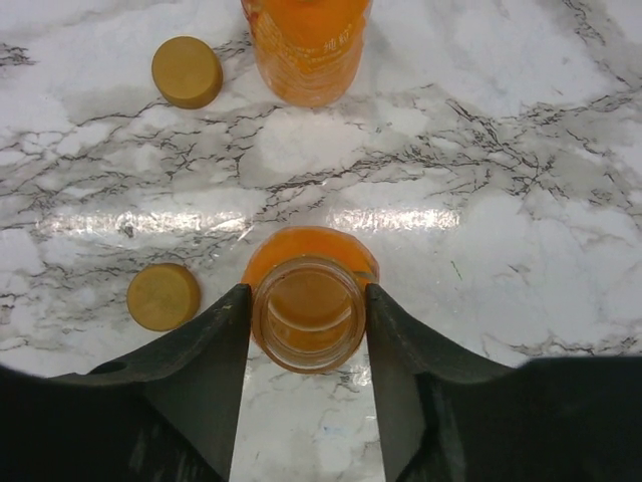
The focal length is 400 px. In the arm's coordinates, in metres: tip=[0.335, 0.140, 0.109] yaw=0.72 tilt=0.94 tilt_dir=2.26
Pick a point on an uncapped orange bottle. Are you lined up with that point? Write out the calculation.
Uncapped orange bottle: pixel (308, 316)
Spot straight below the gripper: (307, 295)
Gap right in the picture ≈ 0.000 m
Gap up in the picture ≈ -0.007 m
Picture right, in the arm's axes = (cos(yaw), sin(yaw)) = (cos(0.72), sin(0.72)) = (0.752, 0.659)
Picture up, in the arm's axes = (-sin(yaw), cos(yaw)) = (-0.659, 0.752)
Move = gap right × picture right + gap up × picture up = 0.000 × (0.752, 0.659) + (-0.007) × (-0.659, 0.752) = (0.005, -0.005) m
Target = tip + move = (0.335, 0.140) + (0.005, -0.005) = (0.340, 0.135) m
Length of the move = √(0.005² + (-0.005)²) = 0.007 m
Lined up (within 0.02 m)? 0.007 < 0.02, so yes
